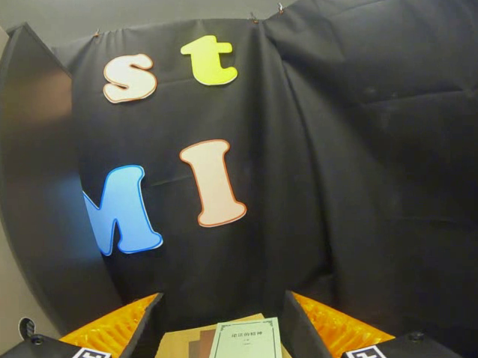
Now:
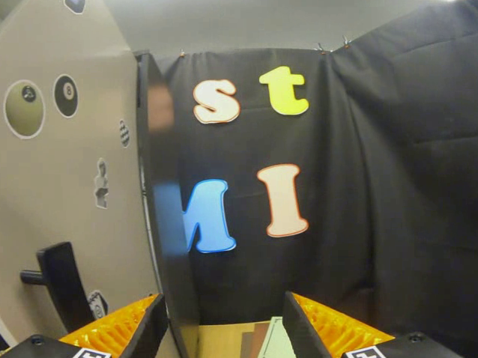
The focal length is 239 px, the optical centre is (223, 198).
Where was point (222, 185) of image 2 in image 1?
[138, 171]
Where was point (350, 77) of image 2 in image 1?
[285, 41]
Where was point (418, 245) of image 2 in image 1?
[383, 223]
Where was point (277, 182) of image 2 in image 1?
[204, 162]
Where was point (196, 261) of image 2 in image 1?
[118, 264]
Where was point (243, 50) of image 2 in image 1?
[165, 24]
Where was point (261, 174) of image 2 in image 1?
[184, 155]
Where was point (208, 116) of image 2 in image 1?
[119, 94]
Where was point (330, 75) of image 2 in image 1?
[262, 42]
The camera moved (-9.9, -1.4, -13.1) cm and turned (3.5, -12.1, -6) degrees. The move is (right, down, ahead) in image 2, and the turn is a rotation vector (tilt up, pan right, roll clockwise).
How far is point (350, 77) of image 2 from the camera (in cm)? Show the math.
In image 1: (285, 41)
Lens distortion: too large to triangulate
Depth ≈ 84.9 cm
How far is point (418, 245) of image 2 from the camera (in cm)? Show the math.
In image 1: (383, 223)
Lens distortion: too large to triangulate
Depth ≈ 56.4 cm
